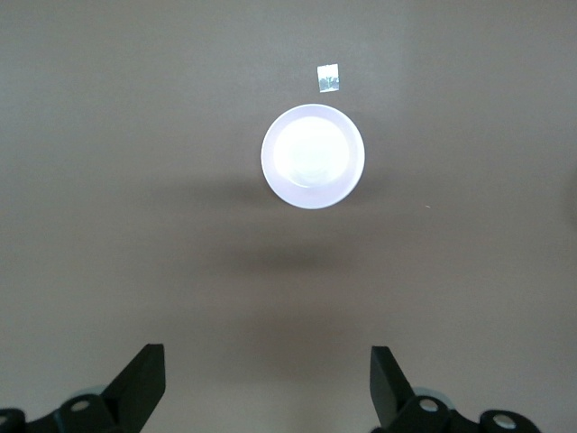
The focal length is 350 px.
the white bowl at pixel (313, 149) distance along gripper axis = 11 inches
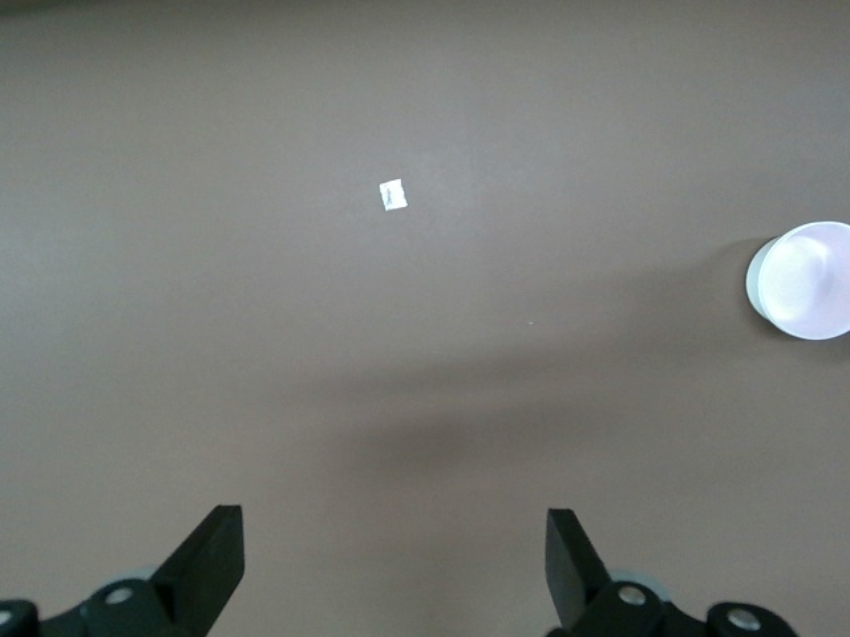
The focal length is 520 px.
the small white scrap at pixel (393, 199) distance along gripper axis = 16 inches
